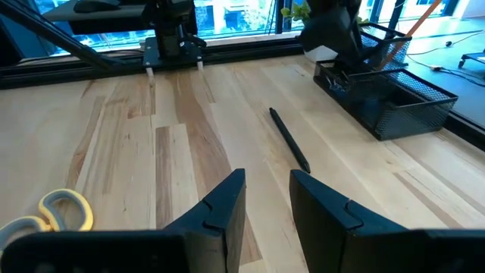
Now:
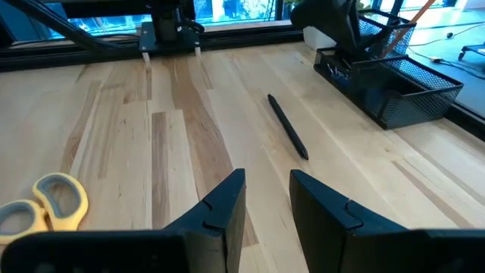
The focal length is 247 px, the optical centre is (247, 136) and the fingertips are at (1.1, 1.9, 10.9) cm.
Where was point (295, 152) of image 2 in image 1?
[297, 166]
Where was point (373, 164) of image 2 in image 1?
[374, 176]
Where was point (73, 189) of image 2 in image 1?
[79, 205]
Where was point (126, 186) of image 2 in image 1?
[131, 201]
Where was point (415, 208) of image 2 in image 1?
[418, 220]
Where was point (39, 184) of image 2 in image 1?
[45, 201]
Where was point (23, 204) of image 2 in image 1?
[30, 220]
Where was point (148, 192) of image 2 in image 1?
[152, 207]
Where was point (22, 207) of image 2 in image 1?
[28, 223]
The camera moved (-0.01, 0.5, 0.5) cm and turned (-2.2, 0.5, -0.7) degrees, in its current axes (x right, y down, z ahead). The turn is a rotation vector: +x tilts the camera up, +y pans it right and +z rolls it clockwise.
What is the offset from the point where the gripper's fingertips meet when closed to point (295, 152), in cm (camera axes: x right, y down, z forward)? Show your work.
In image 1: (297, 166)
Lens distortion: small
Without the rotation = (297, 166) rotated by (2.2, -0.5, 0.7) degrees = (294, 157)
Shift in y = 157 - 152 = 5 px, too small to triangulate
Estimated depth: about 29.6 cm
Right of the camera = (x - centre x) * depth / focal length = (295 - 247) * 29.6 / 247 = 5.8 cm
Down from the camera = (y - centre y) * depth / focal length = (152 - 136) * 29.6 / 247 = 1.9 cm
From the fingertips = (right, down, depth) - fingertips = (5.8, 1.9, 29.6) - (1.1, 1.9, 10.9) = (4.7, 0.0, 18.7) cm
Would closing now pinch that exact spot? no
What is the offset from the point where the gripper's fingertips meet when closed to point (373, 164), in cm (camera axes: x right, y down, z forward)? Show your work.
In image 1: (374, 176)
Lens distortion: small
Without the rotation = (374, 176) rotated by (2.2, -0.5, 0.7) degrees = (370, 168)
Shift in y = 168 - 164 = 4 px, too small to triangulate
Estimated depth: about 28.1 cm
Right of the camera = (x - centre x) * depth / focal length = (373 - 247) * 28.1 / 247 = 14.3 cm
Down from the camera = (y - centre y) * depth / focal length = (164 - 136) * 28.1 / 247 = 3.2 cm
From the fingertips = (right, down, depth) - fingertips = (14.3, 3.2, 28.1) - (1.1, 1.9, 10.9) = (13.2, 1.3, 17.2) cm
Would closing now pinch that exact spot? no
